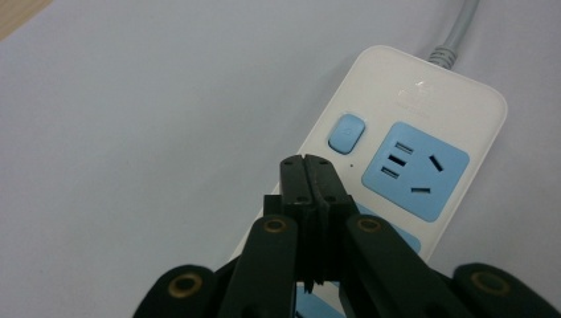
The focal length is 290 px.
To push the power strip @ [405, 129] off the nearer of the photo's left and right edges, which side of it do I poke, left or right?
Left
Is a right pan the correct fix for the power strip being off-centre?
Yes
